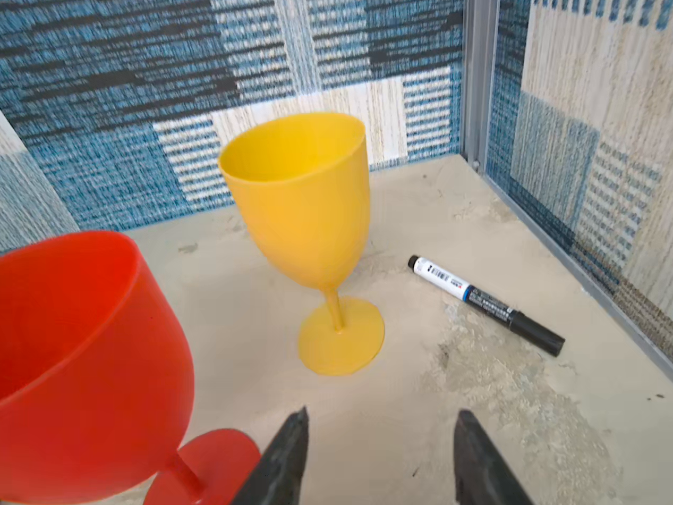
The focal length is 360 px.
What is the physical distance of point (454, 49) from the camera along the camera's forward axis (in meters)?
0.46

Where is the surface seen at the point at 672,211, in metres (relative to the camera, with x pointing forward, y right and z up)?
(0.247, 0.261, 0.029)

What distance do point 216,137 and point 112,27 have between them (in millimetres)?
145

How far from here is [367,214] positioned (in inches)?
8.66

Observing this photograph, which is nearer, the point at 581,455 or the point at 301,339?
the point at 581,455

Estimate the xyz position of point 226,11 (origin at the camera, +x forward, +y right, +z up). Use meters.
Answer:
(0.410, -0.122, 0.255)

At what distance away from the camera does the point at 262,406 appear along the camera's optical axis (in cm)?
28.1

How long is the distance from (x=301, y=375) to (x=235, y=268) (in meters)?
0.15

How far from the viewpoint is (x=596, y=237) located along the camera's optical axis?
0.33m

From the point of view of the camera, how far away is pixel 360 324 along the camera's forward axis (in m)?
0.31

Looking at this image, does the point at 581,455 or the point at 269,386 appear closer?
the point at 581,455

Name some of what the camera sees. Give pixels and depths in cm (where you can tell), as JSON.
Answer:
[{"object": "marker", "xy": [483, 304], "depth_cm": 28.9}, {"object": "red glass", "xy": [31, 369]}]

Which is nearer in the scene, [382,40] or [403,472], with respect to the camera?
[403,472]

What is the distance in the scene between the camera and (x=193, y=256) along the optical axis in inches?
16.96

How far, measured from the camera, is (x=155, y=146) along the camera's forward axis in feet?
1.59

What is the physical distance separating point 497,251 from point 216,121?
376 mm

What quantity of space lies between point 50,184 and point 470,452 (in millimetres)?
580

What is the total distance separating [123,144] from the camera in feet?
1.57
